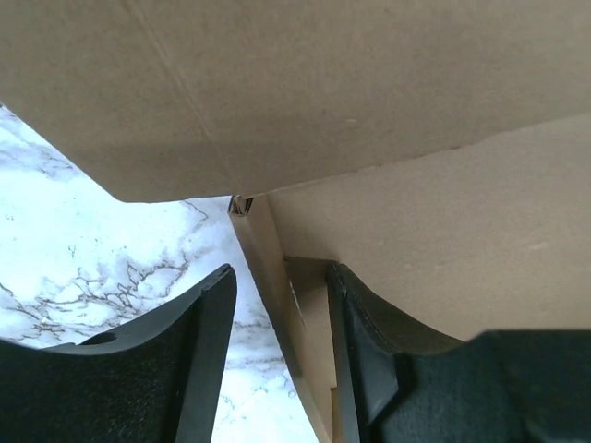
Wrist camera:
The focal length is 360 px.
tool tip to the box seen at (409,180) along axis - 20 millimeters
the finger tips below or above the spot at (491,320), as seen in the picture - Above
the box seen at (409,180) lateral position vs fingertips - Right: 49 millimeters
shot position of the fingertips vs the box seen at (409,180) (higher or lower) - Lower
